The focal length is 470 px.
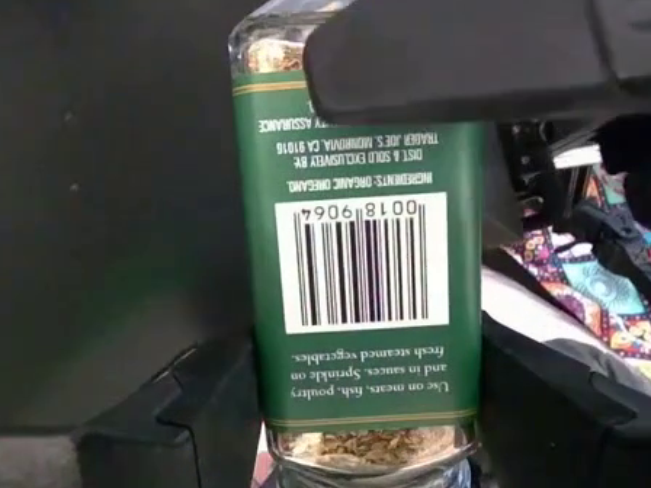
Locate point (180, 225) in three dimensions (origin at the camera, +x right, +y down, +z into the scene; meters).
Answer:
(-0.111, -0.014, 0.361)

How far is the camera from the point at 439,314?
0.08 m

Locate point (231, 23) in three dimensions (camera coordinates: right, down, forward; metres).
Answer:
(-0.061, -0.142, 0.305)

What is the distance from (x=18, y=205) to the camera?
0.895 feet

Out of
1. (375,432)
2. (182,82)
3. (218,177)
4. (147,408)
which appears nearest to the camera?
(147,408)

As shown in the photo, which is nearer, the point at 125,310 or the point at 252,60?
the point at 252,60

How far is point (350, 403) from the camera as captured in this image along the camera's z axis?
8.2 cm

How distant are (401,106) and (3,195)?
279 mm

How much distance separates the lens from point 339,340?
0.261 ft

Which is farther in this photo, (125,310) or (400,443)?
(125,310)

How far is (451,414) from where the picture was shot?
0.08 m

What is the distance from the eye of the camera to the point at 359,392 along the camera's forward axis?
0.08m

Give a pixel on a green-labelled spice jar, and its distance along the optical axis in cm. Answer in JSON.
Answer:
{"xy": [356, 250], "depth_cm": 7.7}

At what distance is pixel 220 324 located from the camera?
0.45 m

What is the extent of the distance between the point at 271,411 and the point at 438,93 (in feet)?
0.20

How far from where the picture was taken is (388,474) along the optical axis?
0.280ft

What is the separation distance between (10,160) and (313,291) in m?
0.26
